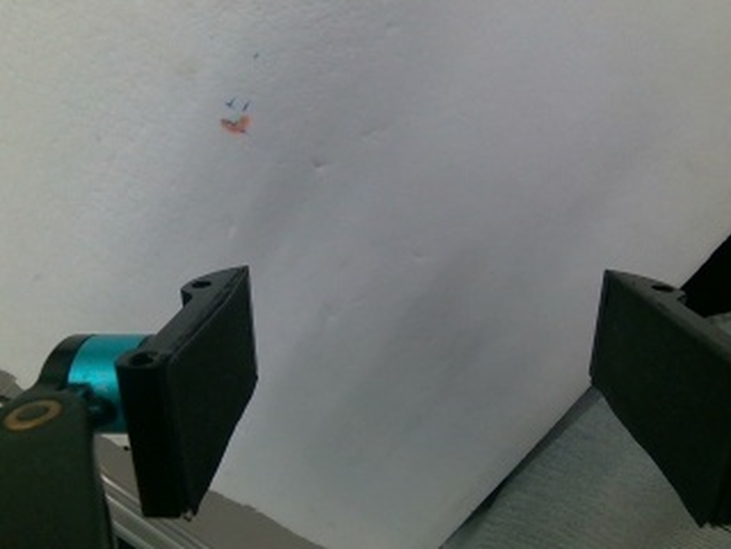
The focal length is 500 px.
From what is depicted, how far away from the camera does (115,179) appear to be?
0.172 m

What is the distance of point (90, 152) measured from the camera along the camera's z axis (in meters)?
0.171

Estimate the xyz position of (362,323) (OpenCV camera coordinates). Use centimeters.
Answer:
(-0.1, 1.7, 17.2)

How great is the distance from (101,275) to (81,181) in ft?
0.111

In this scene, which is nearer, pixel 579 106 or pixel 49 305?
pixel 579 106

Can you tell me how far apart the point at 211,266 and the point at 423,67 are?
96 mm

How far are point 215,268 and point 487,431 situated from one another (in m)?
0.112

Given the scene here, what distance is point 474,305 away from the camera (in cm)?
16.5

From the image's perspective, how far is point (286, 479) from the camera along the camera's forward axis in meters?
0.191

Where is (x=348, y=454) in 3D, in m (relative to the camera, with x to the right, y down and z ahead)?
(-0.006, 0.067, 0.185)

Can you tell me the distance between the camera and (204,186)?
0.551 ft

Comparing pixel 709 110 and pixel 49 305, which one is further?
pixel 49 305

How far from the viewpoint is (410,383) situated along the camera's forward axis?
0.175 m

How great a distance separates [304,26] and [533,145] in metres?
0.079

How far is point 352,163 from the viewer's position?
159mm

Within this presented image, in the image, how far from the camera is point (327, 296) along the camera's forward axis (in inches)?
6.73

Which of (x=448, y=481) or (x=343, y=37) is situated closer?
(x=343, y=37)

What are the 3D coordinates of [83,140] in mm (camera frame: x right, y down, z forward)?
(-96, -46, 170)

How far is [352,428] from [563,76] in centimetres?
13.6

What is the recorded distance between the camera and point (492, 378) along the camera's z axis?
6.69 inches

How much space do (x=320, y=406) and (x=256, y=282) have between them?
0.051 metres
